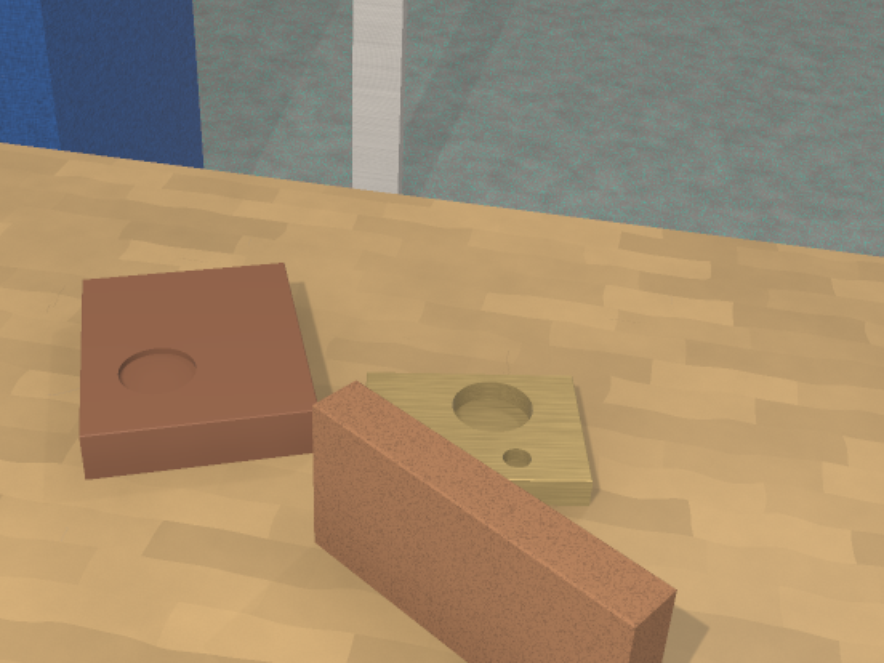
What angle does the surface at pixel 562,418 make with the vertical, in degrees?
90
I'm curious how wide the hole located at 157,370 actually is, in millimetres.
35
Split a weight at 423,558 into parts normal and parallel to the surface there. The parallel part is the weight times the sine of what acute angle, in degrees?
90
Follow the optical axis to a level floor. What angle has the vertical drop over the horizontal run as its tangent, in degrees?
35
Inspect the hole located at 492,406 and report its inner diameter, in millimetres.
38
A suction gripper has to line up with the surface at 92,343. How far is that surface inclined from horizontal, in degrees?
0
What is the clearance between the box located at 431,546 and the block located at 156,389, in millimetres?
45
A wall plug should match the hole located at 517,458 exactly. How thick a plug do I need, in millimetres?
13
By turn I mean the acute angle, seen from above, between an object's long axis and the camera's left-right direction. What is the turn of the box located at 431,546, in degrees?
44
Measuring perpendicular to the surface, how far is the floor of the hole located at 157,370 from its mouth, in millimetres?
3
